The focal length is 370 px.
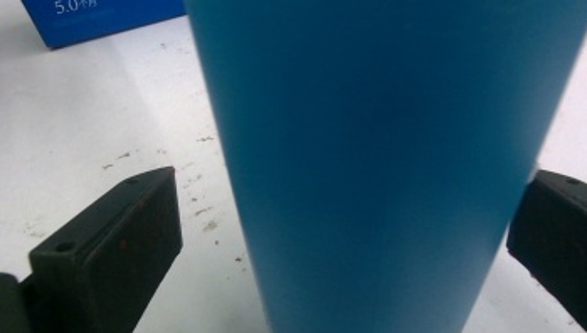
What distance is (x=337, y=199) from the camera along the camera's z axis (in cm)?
6.6

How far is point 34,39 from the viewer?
1.421 feet

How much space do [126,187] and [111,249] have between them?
2.0 cm

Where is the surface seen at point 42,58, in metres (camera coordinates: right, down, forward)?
(-0.264, -0.115, 0.394)

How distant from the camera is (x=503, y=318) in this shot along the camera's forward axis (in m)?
0.15

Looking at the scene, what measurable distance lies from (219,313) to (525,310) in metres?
0.13

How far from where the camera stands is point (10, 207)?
0.754 ft

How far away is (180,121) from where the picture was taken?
0.28 meters

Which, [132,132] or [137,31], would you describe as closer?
[132,132]

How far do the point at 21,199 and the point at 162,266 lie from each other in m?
0.20

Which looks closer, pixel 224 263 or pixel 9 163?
pixel 224 263

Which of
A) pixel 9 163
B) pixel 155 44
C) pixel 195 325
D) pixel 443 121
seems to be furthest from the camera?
pixel 155 44

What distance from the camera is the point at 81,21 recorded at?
0.41 meters

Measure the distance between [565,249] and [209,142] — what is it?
217 millimetres

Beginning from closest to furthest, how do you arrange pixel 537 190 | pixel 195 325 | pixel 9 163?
pixel 537 190, pixel 195 325, pixel 9 163

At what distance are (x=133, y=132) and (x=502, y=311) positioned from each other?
10.04 inches

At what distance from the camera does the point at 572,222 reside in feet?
0.24

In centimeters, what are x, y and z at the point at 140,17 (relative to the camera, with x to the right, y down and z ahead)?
(-17.9, -17.5, 43.2)

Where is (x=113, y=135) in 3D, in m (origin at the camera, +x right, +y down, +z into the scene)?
(-0.132, -0.023, 0.274)

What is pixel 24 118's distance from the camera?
0.31 meters

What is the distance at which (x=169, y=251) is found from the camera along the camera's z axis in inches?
3.63

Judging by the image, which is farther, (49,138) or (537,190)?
(49,138)

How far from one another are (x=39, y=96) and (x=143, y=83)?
93 millimetres
